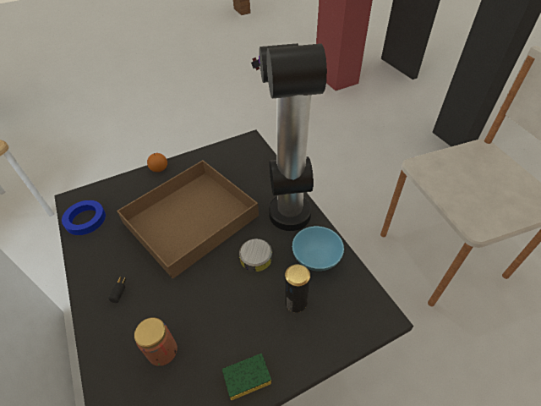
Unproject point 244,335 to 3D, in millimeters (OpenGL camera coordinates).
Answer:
(-59, -302, -833)

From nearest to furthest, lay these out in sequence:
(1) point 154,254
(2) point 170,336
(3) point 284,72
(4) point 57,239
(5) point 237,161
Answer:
1. (3) point 284,72
2. (2) point 170,336
3. (1) point 154,254
4. (5) point 237,161
5. (4) point 57,239

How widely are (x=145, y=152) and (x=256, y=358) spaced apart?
5.737 ft

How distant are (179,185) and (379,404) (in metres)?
1.020

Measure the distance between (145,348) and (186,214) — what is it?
1.437ft

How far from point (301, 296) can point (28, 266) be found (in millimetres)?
1498

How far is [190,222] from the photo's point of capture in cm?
105.4

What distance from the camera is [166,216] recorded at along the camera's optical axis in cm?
107.2

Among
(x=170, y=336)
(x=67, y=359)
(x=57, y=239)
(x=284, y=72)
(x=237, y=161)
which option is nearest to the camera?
(x=284, y=72)

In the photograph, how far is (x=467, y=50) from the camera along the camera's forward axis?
6.126 feet

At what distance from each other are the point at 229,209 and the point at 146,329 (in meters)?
0.441

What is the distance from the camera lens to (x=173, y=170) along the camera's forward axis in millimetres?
1210

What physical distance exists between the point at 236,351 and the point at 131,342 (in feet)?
0.791

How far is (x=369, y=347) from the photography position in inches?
31.80

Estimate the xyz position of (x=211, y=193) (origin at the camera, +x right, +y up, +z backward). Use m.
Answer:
(-0.182, 0.030, -1.131)

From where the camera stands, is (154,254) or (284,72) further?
(154,254)

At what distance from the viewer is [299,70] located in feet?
2.164

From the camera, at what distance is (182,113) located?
8.178ft

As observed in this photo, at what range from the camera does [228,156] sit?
4.104ft

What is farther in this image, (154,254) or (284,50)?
(154,254)

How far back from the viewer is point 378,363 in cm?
137.1

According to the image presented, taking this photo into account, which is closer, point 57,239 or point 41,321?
point 41,321

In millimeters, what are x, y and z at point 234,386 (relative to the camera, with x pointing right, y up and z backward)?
(-72, -369, -734)
